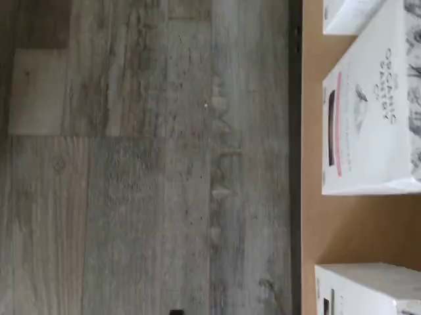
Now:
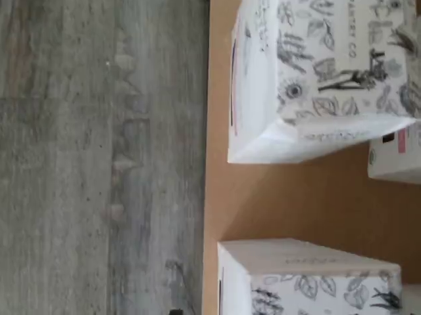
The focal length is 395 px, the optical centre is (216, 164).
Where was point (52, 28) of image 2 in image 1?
[159, 76]
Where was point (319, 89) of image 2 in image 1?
out of view
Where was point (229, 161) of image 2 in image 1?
[323, 193]
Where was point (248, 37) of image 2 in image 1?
[364, 100]
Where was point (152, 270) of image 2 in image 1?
[247, 287]
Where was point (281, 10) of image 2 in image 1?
[410, 93]
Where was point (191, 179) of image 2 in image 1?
[279, 206]
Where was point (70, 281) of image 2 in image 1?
[177, 295]
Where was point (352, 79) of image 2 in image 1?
out of view
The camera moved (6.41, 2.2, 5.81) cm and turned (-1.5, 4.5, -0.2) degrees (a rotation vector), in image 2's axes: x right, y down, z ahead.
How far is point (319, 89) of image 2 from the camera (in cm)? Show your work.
Same point in image 1: out of view, so can't triangulate
Depth ≈ 16.9 cm
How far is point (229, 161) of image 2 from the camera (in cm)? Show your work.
Same point in image 1: (323, 193)
Lens distortion: small
Corrected for the turn = (323, 193) rotated by (1.5, -4.5, 0.2) degrees = (290, 183)
Parallax in x = 290 − 229 = 61 px
Pixels from centre = 290 − 216 = 74 px
Depth = (focal length × move right − pixels from centre × move ahead) / parallax = (395 × 6.41 − 74 × 5.81) / 61 = (2531.95 − 429.94) / 61 = 2102.01 / 61 = 34.5 cm
